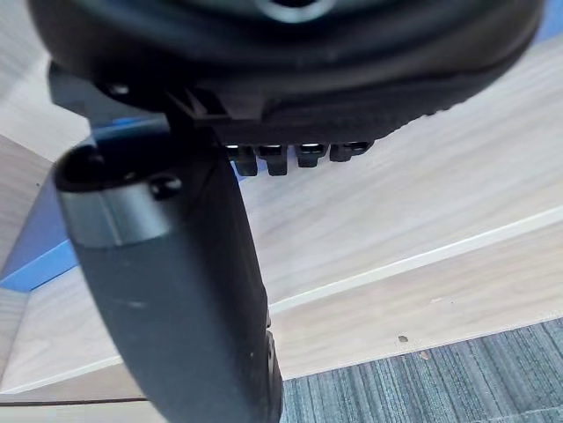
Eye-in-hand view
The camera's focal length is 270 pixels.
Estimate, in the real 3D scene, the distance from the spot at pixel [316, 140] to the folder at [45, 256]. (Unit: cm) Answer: 33.4 cm.
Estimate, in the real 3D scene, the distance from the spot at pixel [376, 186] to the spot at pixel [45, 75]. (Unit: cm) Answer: 44.1 cm.
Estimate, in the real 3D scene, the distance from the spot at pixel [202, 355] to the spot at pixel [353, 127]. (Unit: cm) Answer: 6.4 cm.
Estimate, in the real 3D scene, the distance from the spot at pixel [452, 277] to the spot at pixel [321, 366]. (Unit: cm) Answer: 29.0 cm.
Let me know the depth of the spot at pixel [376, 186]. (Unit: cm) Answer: 16.0 cm.
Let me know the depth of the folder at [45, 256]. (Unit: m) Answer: 0.272 m.
